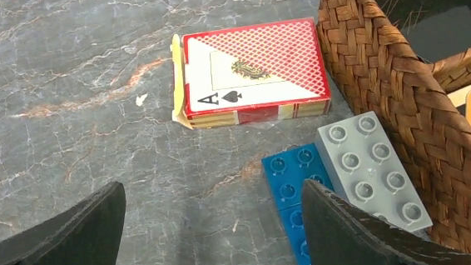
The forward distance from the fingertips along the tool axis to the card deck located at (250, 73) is 10.2 centimetres.
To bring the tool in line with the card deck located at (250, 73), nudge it right.
